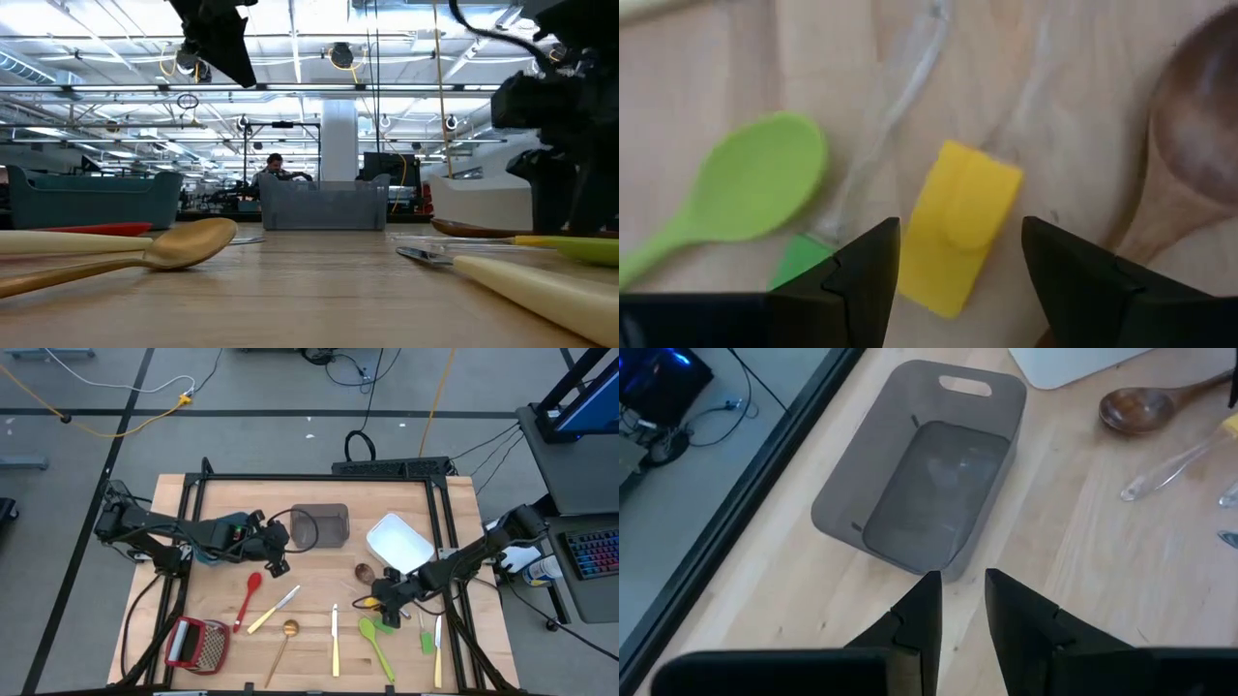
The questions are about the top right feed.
the wooden spoon near (1190, 165) left/right from fingers ... right 3 inches
